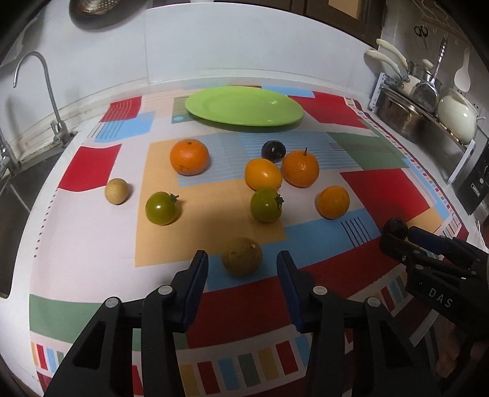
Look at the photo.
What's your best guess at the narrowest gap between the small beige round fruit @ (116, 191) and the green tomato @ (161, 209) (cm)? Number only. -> 4.0
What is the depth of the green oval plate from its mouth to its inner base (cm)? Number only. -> 1.5
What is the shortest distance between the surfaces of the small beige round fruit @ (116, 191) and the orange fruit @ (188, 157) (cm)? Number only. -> 5.0
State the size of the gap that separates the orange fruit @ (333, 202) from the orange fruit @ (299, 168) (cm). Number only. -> 1.9
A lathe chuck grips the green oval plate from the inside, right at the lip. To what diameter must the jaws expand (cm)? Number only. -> 19.1
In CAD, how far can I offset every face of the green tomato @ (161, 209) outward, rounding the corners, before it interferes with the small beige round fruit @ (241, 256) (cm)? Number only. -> 5.5
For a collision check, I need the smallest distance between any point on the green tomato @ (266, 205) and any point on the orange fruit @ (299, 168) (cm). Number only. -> 3.5
